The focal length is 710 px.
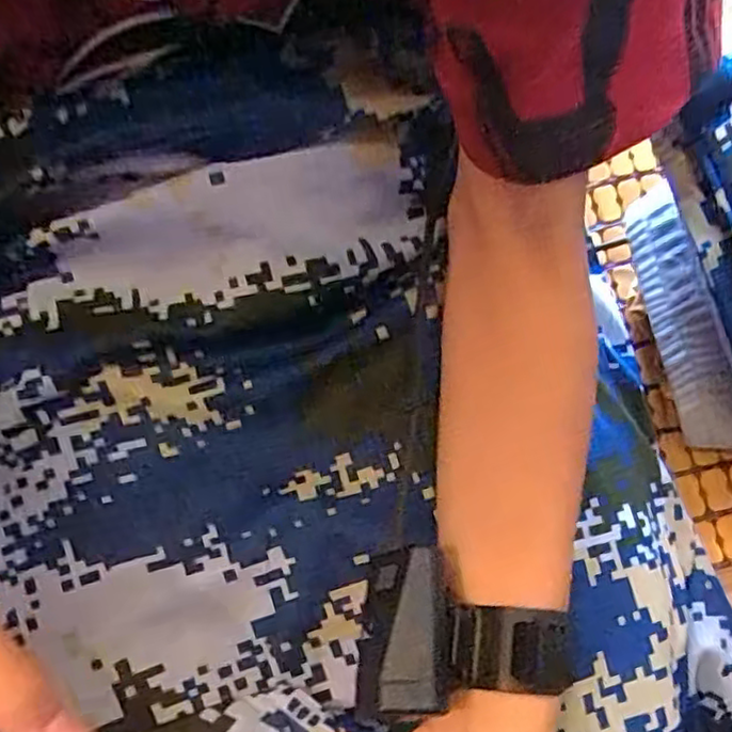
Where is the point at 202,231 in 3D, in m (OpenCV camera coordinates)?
(-0.071, -0.058, 0.377)

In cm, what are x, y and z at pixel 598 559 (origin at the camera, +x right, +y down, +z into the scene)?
(11.5, 9.6, 32.7)

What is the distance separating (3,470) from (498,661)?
26.3cm

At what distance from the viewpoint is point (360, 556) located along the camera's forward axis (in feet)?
1.183

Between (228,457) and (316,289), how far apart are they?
0.320 feet

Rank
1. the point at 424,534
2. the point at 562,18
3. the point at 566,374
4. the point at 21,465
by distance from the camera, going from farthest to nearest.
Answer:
the point at 21,465 → the point at 424,534 → the point at 566,374 → the point at 562,18

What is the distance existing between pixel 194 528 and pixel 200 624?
0.158 ft

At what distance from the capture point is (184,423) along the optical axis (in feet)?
1.297

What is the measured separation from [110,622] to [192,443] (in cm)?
9.6

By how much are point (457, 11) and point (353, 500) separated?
0.710 ft

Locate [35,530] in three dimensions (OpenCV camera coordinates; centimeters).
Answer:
(-15.5, 8.4, 37.4)

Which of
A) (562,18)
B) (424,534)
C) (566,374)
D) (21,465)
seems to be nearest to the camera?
(562,18)

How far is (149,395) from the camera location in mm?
395

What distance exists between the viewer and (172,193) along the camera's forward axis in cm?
37.4

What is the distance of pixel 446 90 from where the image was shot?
0.312 metres

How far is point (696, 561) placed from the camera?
369 mm

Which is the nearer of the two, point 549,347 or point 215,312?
point 549,347

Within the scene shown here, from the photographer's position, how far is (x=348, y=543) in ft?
1.196

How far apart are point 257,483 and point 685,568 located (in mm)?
240

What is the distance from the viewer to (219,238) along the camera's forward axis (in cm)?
37.7

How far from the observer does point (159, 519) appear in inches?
14.83

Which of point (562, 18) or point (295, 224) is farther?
point (295, 224)

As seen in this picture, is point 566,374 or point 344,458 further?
point 344,458
